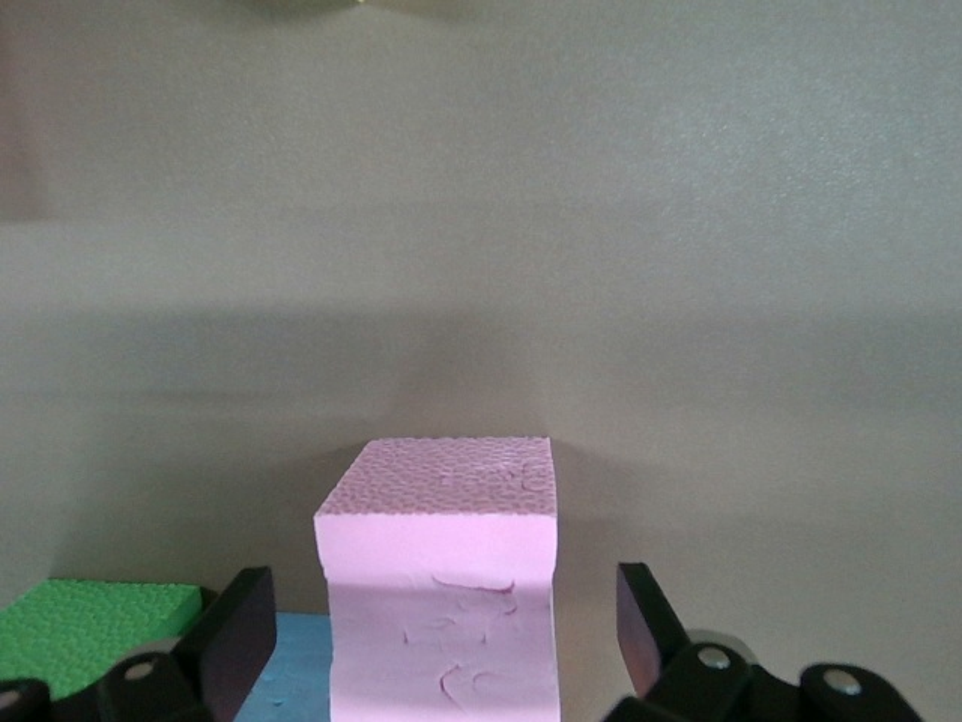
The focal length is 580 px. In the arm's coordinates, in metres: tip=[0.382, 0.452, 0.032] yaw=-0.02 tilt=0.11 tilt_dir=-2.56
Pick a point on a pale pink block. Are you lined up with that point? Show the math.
Pale pink block: at (444, 588)
Spot straight below the gripper: (446, 575)
Offset right in the picture ≈ 0.005 m
Offset up in the picture ≈ 0.015 m, ignoring height (the point only appears below the landing spot because of the viewpoint)
Picture right, in the arm's axes = (cos(yaw), sin(yaw)) = (cos(-0.02), sin(-0.02)) = (1.000, -0.020)
Picture up, in the arm's axes = (-sin(yaw), cos(yaw)) = (0.020, 1.000)
Move = offset right × picture right + offset up × picture up = 0.005 × (1.000, -0.020) + 0.015 × (0.020, 1.000) = (0.005, 0.015) m
New position = tip + move = (0.382, 0.452) + (0.005, 0.015) = (0.387, 0.467) m
Length of the move = √(0.005² + 0.015²) = 0.016 m
Lined up (within 0.02 m)? 0.016 < 0.02, so yes
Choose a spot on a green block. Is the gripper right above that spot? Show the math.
Green block: at (90, 624)
Spot straight below the gripper: (446, 575)
Offset right in the picture ≈ -0.119 m
Offset up in the picture ≈ -0.028 m
Picture right, in the arm's axes = (cos(yaw), sin(yaw)) = (cos(-0.02), sin(-0.02)) = (1.000, -0.020)
Picture up, in the arm's axes = (-sin(yaw), cos(yaw)) = (0.020, 1.000)
Move = offset right × picture right + offset up × picture up = -0.119 × (1.000, -0.020) + (-0.028) × (0.020, 1.000) = (-0.120, -0.026) m
New position = tip + move = (0.382, 0.452) + (-0.120, -0.026) = (0.262, 0.426) m
Length of the move = √((-0.120)² + (-0.026)²) = 0.123 m
Lined up (within 0.02 m)? 0.123 ≥ 0.02, so no
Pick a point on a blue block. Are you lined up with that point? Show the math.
Blue block: at (287, 670)
Spot straight below the gripper: (446, 575)
Offset right in the picture ≈ -0.053 m
Offset up in the picture ≈ -0.039 m
Picture right, in the arm's axes = (cos(yaw), sin(yaw)) = (cos(-0.02), sin(-0.02)) = (1.000, -0.020)
Picture up, in the arm's axes = (-sin(yaw), cos(yaw)) = (0.020, 1.000)
Move = offset right × picture right + offset up × picture up = -0.053 × (1.000, -0.020) + (-0.039) × (0.020, 1.000) = (-0.054, -0.038) m
New position = tip + move = (0.382, 0.452) + (-0.054, -0.038) = (0.328, 0.414) m
Length of the move = √((-0.054)² + (-0.038)²) = 0.066 m
Lined up (within 0.02 m)? 0.066 ≥ 0.02, so no
